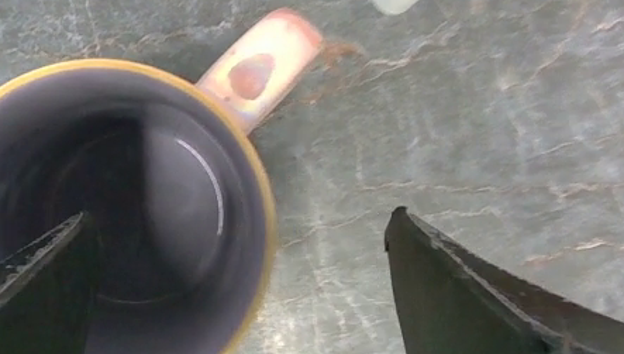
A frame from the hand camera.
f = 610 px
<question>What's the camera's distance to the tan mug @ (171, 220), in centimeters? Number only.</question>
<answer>26.4</answer>
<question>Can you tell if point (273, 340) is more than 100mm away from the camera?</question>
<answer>Yes.</answer>
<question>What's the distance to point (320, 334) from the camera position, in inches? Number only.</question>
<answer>10.9</answer>
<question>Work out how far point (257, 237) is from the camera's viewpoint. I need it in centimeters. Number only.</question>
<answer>15.7</answer>
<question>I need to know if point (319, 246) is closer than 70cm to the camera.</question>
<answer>Yes.</answer>
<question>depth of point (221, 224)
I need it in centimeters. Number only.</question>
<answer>26.7</answer>
